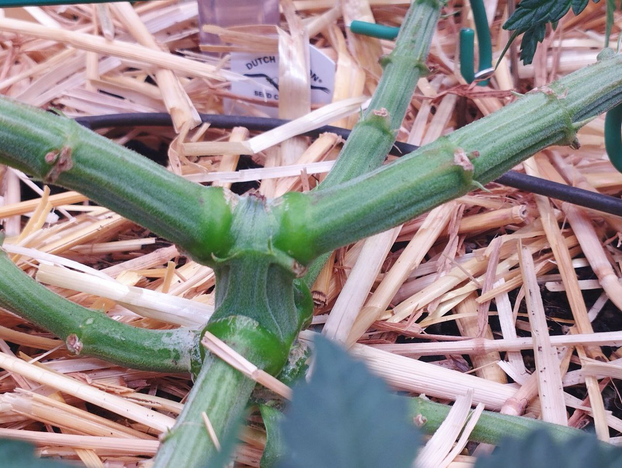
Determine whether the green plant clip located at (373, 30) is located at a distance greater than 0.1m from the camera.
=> yes
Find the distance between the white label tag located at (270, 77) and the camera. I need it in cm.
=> roughly 33.2cm
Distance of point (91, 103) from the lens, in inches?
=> roughly 13.1in
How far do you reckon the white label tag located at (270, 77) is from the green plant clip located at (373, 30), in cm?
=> roughly 4.3cm
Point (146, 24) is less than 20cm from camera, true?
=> no
